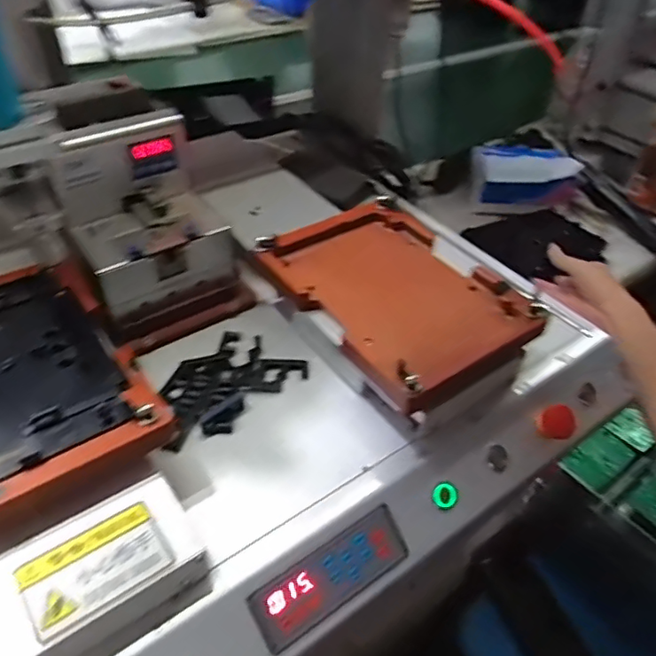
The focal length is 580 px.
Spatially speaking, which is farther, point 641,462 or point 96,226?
point 641,462

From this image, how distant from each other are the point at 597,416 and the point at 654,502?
275mm

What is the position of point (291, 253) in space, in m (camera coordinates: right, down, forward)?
(-0.034, -0.069, 0.536)

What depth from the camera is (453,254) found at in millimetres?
641

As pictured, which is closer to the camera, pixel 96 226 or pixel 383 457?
pixel 383 457

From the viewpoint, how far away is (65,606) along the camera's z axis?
0.322 meters

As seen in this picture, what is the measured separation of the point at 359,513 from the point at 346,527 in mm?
14

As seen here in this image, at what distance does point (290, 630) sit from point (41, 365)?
0.251m

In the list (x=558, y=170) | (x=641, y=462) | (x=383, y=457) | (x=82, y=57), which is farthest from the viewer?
(x=82, y=57)

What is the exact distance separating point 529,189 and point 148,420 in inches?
29.13

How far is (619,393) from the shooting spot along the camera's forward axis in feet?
1.724

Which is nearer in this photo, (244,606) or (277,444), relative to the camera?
(244,606)

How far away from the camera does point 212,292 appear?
547 mm

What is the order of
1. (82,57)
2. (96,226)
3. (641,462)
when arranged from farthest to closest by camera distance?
1. (82,57)
2. (641,462)
3. (96,226)

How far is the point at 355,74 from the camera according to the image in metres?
0.720

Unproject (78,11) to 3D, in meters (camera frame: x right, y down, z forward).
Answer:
(-0.456, -0.579, 1.054)

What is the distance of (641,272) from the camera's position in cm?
87.4

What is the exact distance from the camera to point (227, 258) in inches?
21.66

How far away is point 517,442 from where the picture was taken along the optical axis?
470 millimetres

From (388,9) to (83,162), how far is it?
39.1cm

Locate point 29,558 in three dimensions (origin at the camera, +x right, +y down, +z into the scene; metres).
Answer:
(-0.176, 0.137, 0.341)

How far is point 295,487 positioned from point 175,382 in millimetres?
140

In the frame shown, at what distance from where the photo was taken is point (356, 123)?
78.1 cm
